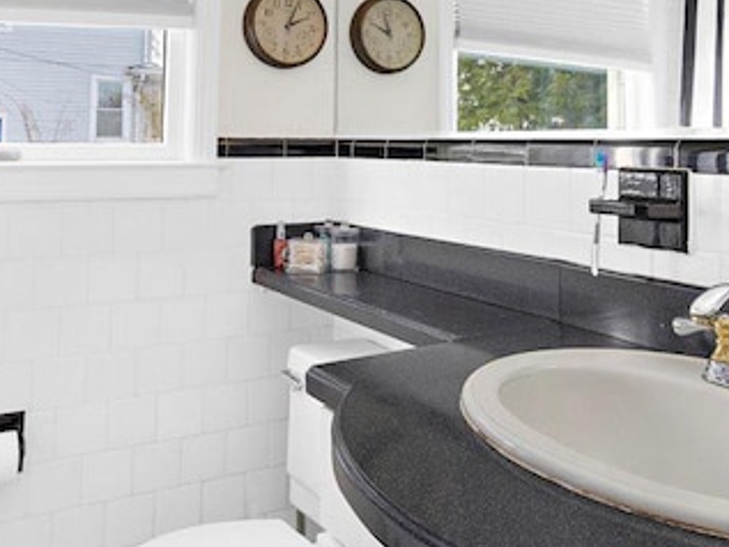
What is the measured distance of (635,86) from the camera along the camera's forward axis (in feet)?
4.43

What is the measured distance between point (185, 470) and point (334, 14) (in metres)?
1.29

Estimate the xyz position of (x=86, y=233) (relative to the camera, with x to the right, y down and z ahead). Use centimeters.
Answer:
(-67, -10, 179)

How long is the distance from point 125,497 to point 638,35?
1.55 metres

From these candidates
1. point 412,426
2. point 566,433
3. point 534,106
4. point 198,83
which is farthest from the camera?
point 198,83

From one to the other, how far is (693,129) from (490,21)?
1.94ft

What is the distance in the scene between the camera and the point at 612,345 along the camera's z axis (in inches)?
52.7

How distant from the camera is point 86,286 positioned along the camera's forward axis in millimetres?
1807

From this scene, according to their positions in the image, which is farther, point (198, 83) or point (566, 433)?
point (198, 83)

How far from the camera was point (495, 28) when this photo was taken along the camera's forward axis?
167cm

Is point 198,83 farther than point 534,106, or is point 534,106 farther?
point 198,83

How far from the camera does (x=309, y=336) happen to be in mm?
2133

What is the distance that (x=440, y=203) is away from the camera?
5.90 feet

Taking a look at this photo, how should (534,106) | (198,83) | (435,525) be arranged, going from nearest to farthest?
(435,525) → (534,106) → (198,83)

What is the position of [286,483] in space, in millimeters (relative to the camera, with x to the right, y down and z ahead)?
(-217, 558, 2151)

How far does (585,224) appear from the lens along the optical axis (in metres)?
1.45

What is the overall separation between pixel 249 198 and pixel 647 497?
145 cm

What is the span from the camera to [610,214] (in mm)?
1355

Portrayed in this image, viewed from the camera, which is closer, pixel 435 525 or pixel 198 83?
pixel 435 525

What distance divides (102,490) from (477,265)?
1047 mm

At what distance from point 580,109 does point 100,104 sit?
1164 millimetres

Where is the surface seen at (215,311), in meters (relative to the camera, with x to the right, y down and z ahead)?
(-0.39, 0.09, 1.99)

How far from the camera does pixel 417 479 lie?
805mm
